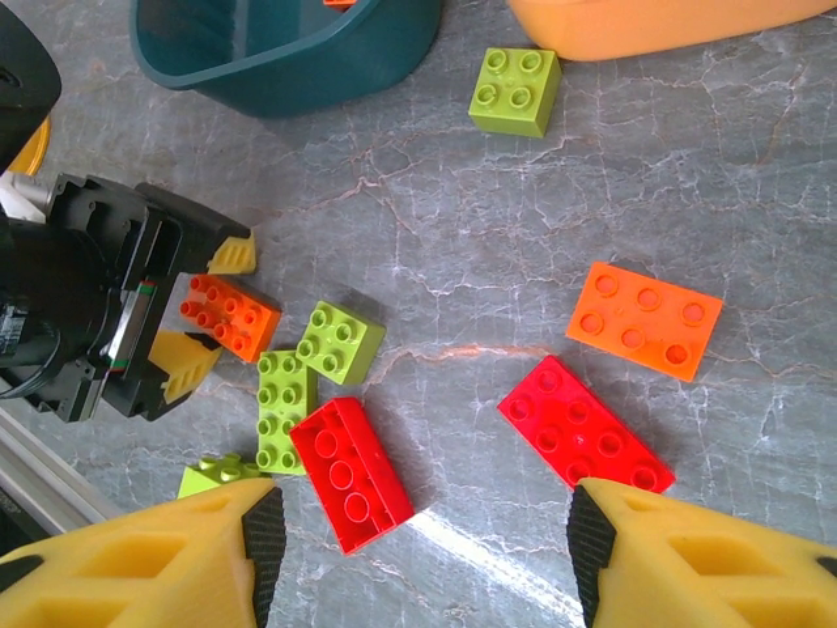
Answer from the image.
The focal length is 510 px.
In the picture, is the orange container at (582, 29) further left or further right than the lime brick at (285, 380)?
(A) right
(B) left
(A) right
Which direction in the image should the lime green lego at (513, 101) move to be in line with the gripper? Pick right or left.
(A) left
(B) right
(A) left
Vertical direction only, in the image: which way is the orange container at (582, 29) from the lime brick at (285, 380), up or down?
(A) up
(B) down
(A) up
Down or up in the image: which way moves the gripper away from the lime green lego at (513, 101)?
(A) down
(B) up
(A) down
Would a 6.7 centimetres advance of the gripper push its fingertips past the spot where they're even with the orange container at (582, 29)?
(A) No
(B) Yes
(A) No
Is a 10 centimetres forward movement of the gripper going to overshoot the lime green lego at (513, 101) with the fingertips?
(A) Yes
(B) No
(B) No
